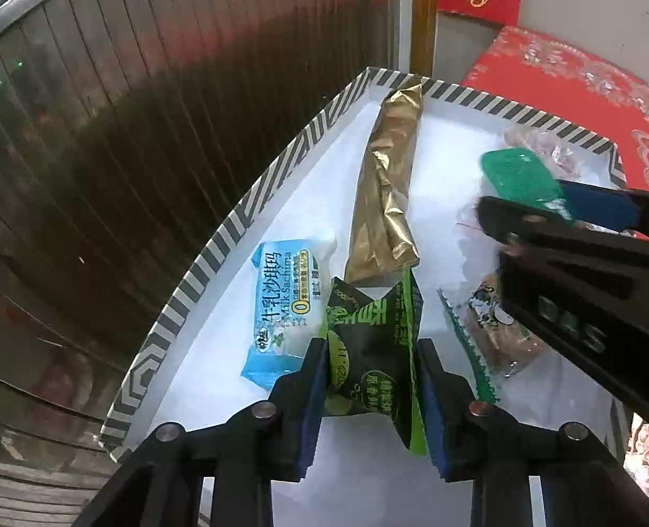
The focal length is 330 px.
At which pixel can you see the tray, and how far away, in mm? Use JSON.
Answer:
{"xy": [225, 246], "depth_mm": 170}

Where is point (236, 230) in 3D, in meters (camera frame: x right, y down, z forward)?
(-0.049, -0.018, 0.175)

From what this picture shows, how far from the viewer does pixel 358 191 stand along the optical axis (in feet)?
0.604

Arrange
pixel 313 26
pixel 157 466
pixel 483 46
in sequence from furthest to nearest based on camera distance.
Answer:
pixel 483 46
pixel 313 26
pixel 157 466

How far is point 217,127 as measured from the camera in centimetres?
32.3

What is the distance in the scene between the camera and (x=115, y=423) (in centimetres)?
12.1

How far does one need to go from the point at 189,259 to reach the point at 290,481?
347 millimetres

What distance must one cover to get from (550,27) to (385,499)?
2.517 feet

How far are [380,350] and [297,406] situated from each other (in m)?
0.034

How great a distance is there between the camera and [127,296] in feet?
0.980

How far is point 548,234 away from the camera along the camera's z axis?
8.0cm

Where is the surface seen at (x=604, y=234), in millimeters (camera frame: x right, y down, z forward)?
(78, -9, 66)

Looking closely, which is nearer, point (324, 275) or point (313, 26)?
point (324, 275)

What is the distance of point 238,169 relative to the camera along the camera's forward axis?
1.259ft

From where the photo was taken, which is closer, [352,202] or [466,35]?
[352,202]

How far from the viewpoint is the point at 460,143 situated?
8.85 inches

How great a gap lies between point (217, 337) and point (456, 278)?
0.445 ft

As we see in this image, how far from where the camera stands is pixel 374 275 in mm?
162

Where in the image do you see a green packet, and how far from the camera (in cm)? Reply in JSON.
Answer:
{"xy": [368, 350], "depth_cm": 10.1}
